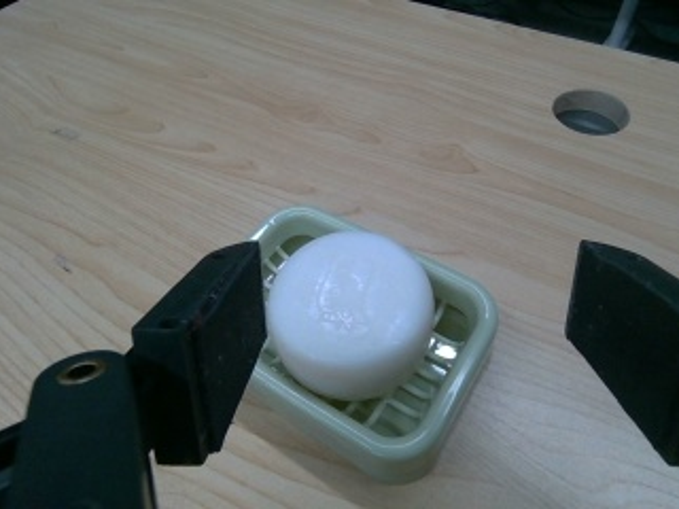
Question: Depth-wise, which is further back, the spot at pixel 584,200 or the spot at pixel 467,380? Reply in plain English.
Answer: Looking at the spot at pixel 584,200 and the spot at pixel 467,380, the one further back is the spot at pixel 584,200.

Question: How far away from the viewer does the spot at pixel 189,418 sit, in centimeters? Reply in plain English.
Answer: The depth of the spot at pixel 189,418 is 7.2 cm.

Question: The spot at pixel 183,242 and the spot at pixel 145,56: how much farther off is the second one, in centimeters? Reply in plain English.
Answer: The depth of the spot at pixel 145,56 exceeds that of the spot at pixel 183,242 by 13.2 cm.

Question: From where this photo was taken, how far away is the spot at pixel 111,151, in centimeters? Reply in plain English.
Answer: Relative to the camera, the spot at pixel 111,151 sits at a depth of 33.1 cm.

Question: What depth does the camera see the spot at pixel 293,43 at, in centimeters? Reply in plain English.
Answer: The z-distance from the camera to the spot at pixel 293,43 is 39.1 cm.

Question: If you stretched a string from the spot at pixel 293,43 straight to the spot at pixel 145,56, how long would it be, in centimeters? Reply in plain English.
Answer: As the crow flies, the spot at pixel 293,43 to the spot at pixel 145,56 is 12.7 cm.

